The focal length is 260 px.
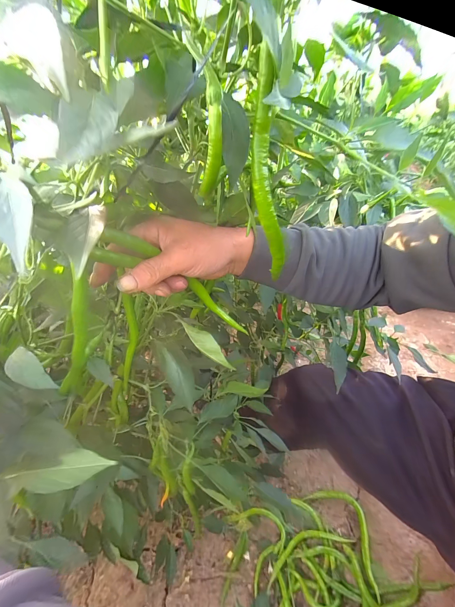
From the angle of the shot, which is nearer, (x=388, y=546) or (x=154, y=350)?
(x=154, y=350)

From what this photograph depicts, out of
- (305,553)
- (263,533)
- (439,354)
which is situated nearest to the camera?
(305,553)

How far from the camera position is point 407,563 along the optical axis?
548 mm

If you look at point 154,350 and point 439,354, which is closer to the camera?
point 154,350

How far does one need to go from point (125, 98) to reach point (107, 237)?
100 millimetres

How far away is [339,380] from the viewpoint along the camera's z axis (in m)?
0.488

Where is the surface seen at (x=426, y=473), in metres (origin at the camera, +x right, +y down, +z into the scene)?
(0.277, 0.238, 0.357)

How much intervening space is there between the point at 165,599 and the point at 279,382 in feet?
1.783

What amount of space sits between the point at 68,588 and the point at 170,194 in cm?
91.7

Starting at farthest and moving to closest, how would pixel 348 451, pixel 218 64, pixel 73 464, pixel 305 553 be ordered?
pixel 305 553
pixel 348 451
pixel 73 464
pixel 218 64

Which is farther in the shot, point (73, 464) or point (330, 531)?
point (330, 531)

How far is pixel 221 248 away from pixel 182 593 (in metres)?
0.779

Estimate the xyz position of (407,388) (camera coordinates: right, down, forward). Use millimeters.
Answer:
(317, 150, 451)

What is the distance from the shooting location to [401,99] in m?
0.399

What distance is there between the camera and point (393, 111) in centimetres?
40.7

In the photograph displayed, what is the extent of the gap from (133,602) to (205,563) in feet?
0.558

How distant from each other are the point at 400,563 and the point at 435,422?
0.424 meters

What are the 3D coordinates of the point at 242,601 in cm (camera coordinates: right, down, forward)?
(3.4, 65.7, 56.4)

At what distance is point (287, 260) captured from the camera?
31.1 cm

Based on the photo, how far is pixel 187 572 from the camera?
0.603 meters

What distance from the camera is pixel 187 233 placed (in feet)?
0.855

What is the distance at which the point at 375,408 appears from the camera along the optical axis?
1.435 ft

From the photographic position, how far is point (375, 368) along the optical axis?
1.010m
